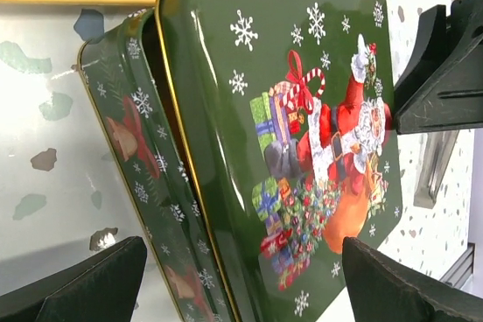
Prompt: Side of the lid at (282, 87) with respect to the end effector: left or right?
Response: Right.

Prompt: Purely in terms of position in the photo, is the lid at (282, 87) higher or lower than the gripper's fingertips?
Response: Higher.

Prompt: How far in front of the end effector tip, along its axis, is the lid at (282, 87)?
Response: 46 mm.

